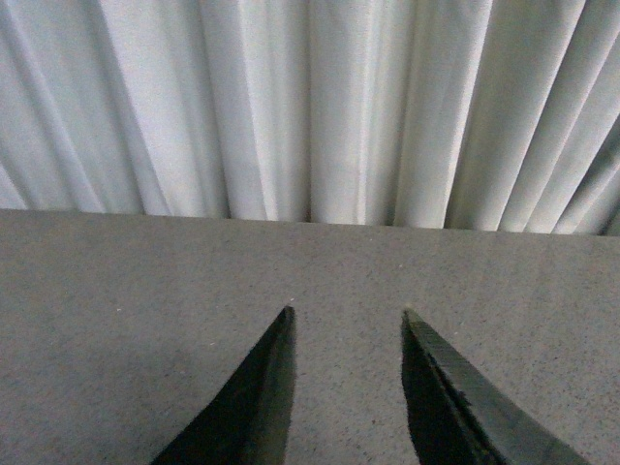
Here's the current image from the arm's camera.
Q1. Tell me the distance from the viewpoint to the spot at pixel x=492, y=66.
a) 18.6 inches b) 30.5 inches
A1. a

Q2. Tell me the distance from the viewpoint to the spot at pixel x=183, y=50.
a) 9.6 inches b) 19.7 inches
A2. b

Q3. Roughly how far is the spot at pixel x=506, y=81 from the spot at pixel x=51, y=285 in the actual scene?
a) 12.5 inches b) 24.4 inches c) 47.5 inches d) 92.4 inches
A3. b

